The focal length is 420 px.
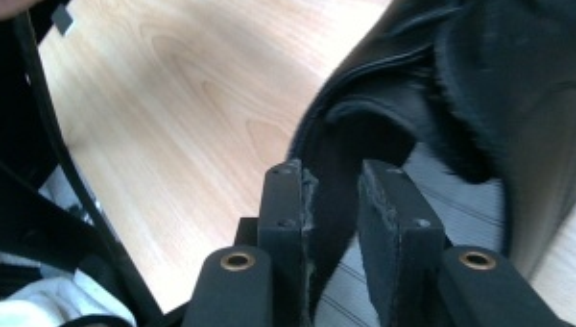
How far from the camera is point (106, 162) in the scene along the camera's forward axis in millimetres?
344

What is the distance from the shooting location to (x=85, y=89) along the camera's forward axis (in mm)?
395

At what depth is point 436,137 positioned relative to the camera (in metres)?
0.096

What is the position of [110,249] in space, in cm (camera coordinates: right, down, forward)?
(-14.2, 6.9, 33.6)

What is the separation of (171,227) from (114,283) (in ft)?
0.261

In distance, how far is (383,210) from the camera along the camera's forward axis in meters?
0.087

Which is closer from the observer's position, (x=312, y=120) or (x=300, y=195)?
(x=300, y=195)

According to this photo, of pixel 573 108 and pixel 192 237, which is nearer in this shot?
pixel 573 108

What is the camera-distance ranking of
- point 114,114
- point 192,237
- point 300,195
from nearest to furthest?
point 300,195, point 192,237, point 114,114

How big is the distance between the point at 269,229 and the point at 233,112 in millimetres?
220

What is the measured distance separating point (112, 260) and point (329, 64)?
226 mm

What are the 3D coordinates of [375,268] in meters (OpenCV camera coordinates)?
(0.019, 0.023, 0.091)

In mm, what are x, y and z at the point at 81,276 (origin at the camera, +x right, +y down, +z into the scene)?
(-167, 91, 340)

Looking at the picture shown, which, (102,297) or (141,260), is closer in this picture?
(141,260)

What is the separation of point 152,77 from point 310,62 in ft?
0.487

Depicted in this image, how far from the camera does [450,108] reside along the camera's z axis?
9.7 cm

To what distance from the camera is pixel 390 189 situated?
90 mm

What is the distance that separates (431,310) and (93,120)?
0.363 meters

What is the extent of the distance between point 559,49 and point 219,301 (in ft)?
0.403

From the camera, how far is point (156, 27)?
14.46 inches

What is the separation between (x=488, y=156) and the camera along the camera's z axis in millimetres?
111

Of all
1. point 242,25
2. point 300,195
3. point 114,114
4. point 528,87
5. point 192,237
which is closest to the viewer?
point 300,195

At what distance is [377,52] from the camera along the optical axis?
3.98 inches
